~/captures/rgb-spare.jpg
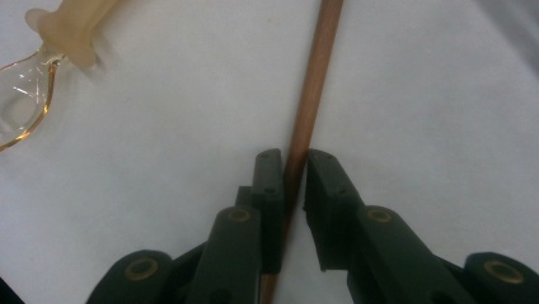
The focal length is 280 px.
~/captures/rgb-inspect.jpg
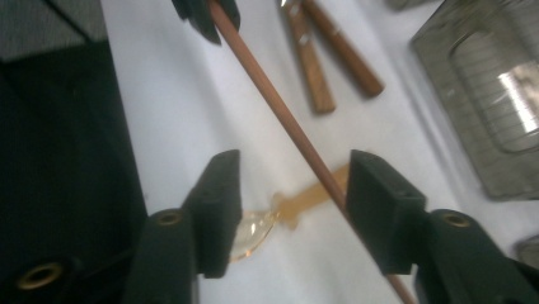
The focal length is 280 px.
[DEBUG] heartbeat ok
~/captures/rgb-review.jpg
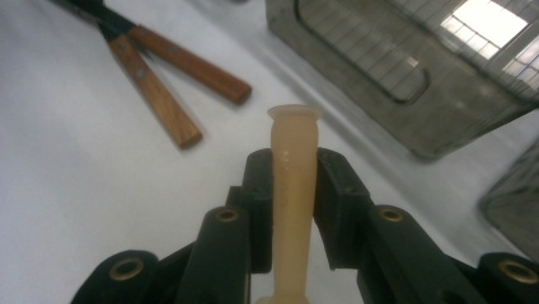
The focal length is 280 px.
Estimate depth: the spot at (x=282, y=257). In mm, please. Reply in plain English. Around 85 millimeters.
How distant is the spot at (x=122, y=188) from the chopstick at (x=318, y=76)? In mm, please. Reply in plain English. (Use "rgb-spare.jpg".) That's roughly 91 millimeters.
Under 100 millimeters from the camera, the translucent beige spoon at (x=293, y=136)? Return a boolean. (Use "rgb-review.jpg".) True
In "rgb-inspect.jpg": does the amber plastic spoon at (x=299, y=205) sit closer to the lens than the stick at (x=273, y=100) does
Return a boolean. False
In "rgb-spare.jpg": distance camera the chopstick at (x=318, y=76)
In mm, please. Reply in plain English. Roughly 105 millimeters.
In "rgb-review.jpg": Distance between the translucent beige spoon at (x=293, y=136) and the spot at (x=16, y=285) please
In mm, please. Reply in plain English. Approximately 182 millimeters.
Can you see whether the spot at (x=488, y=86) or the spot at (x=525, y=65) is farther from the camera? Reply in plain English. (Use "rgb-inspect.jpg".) It's the spot at (x=488, y=86).
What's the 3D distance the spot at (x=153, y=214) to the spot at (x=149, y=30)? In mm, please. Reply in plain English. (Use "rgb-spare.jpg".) Around 74 millimeters.
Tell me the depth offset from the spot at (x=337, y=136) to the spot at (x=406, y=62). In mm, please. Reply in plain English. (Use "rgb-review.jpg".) Something like -52 millimeters.
